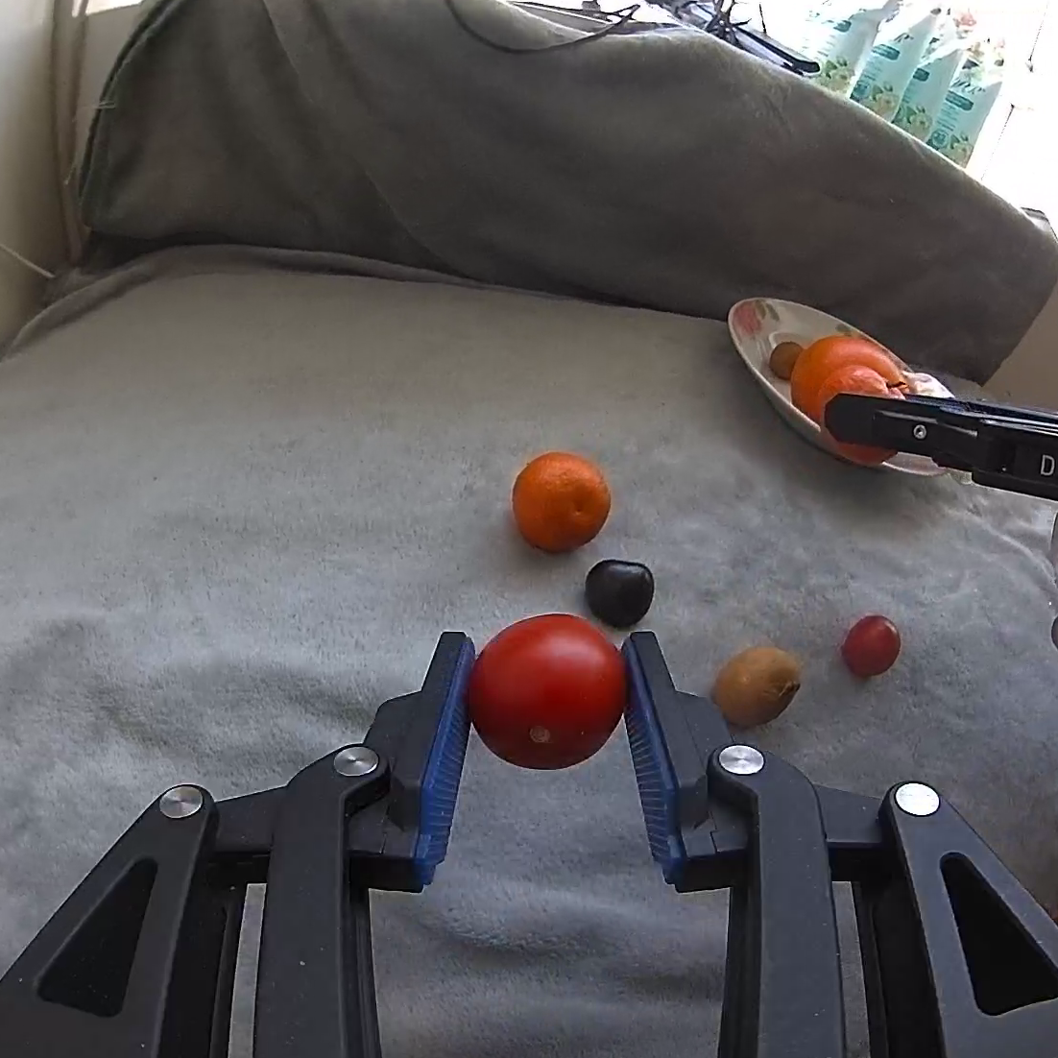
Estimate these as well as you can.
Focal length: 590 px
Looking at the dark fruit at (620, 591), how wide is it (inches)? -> 1.0 inches
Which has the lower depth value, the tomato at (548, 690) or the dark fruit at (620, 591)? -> the tomato
